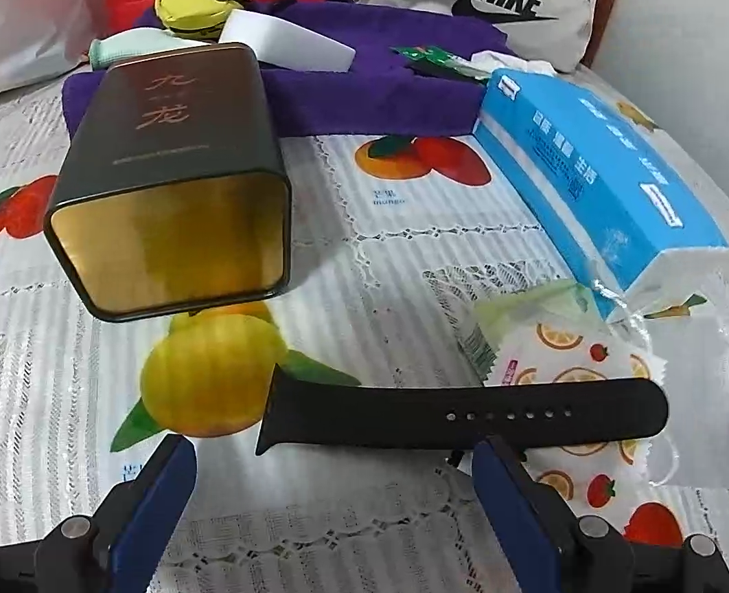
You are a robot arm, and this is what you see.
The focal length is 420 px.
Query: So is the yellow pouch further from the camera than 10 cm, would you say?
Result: Yes
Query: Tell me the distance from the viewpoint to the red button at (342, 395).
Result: Not in frame
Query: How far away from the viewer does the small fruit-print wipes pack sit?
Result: 13.6 cm
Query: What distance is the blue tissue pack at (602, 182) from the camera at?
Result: 16.9 cm
